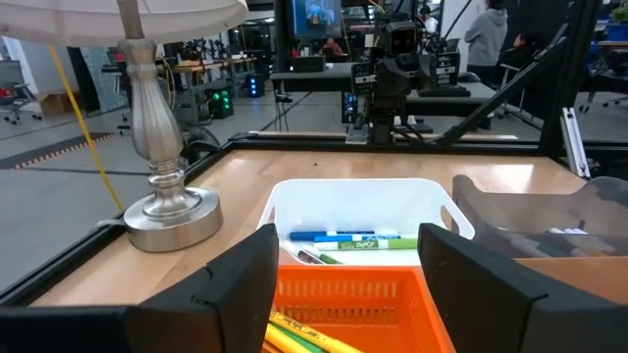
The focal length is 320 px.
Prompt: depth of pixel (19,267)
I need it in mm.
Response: Pixel (19,267) sits about 1775 mm away.

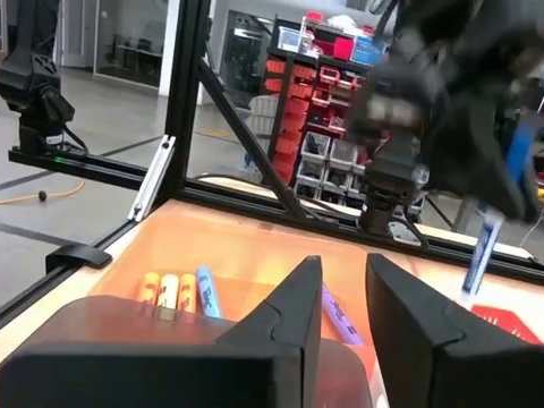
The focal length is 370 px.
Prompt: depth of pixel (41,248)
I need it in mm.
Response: Pixel (41,248) sits about 1836 mm away.

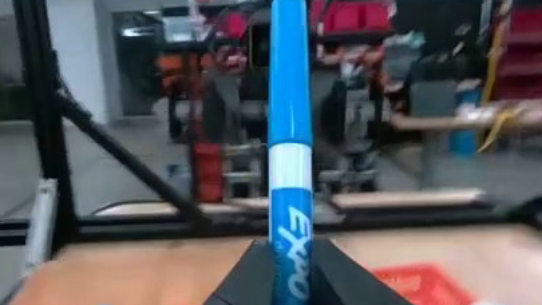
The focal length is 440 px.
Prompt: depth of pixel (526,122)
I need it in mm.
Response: Pixel (526,122) sits about 2167 mm away.

